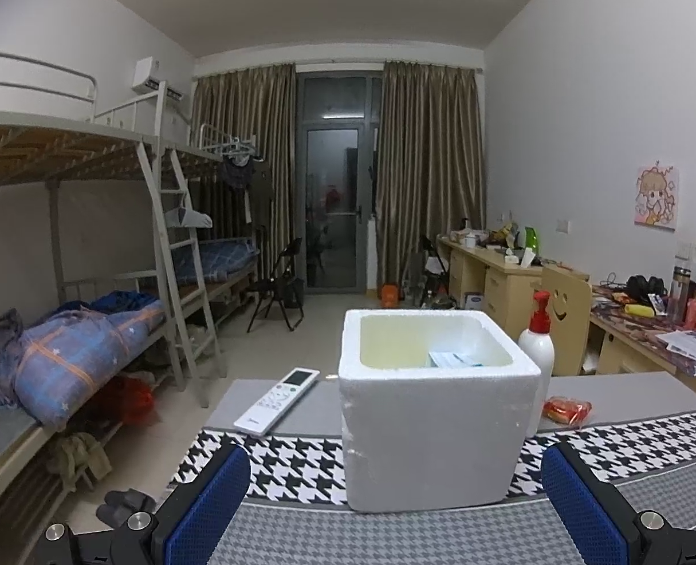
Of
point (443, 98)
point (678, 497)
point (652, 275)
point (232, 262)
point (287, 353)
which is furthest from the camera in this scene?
point (443, 98)

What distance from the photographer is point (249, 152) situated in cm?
291.3

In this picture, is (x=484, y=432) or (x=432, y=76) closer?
(x=484, y=432)

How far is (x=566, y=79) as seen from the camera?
184.7 centimetres

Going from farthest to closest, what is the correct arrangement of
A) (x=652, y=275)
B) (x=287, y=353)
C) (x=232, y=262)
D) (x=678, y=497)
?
(x=232, y=262), (x=287, y=353), (x=652, y=275), (x=678, y=497)

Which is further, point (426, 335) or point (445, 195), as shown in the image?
point (445, 195)

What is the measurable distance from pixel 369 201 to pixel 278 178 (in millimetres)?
1055

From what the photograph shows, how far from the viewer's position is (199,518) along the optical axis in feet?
0.228

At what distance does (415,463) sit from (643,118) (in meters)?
1.948

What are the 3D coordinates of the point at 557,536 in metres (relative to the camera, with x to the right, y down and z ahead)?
(0.201, 0.243, 0.232)

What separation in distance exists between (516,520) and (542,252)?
8.330ft

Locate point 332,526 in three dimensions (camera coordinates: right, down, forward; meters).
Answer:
(-0.022, 0.234, 0.284)

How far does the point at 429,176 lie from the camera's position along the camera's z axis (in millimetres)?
3690

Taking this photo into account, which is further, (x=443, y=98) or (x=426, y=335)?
(x=443, y=98)

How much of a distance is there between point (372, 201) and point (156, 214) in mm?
2718

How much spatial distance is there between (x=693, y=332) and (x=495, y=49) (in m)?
3.609

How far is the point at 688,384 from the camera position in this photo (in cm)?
53.3

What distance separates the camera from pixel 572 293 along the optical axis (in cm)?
108.1

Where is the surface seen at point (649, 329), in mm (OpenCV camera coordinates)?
(946, 106, 811)

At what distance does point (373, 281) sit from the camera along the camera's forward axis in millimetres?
4051

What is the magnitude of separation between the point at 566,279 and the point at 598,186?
101.8 centimetres

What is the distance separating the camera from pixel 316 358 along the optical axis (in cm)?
244.7

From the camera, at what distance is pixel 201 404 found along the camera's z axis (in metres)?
1.814
